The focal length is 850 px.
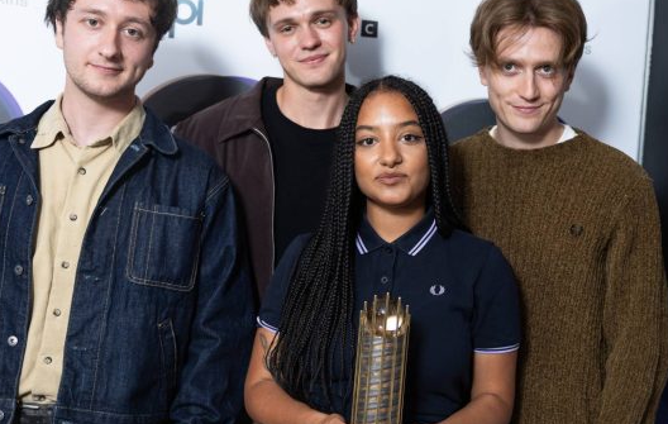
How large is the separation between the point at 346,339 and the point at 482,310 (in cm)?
28

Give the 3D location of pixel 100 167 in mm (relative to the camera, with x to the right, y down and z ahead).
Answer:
(-525, -99, 1951)

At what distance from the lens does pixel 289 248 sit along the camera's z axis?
1.84m

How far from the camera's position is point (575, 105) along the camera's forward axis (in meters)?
2.89

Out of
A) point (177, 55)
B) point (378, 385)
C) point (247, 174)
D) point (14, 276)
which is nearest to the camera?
point (378, 385)

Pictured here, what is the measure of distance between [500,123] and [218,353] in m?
0.87

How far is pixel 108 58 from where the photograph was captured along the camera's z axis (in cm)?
194

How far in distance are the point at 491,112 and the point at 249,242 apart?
3.50 ft

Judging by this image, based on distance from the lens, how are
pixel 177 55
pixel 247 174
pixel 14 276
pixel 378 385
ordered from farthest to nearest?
pixel 177 55, pixel 247 174, pixel 14 276, pixel 378 385

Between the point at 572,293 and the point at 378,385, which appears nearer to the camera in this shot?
the point at 378,385

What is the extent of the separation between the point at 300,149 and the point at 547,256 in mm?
718

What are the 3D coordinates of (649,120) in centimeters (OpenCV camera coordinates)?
(107, -31, 284)

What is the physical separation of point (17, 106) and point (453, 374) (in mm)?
1602

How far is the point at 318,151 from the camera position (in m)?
2.27

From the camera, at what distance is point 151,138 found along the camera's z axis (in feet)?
6.50

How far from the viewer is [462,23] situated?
2.80 meters

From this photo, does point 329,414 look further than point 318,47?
No

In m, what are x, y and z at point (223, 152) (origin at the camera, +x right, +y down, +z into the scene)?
(-0.29, -0.16, 2.28)

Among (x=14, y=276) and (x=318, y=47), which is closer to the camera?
(x=14, y=276)

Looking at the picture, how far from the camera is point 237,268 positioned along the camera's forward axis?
2.03 m

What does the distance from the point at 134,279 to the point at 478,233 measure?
794 mm

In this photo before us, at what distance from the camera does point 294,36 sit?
7.41 feet

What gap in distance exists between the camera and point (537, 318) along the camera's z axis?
1947 mm
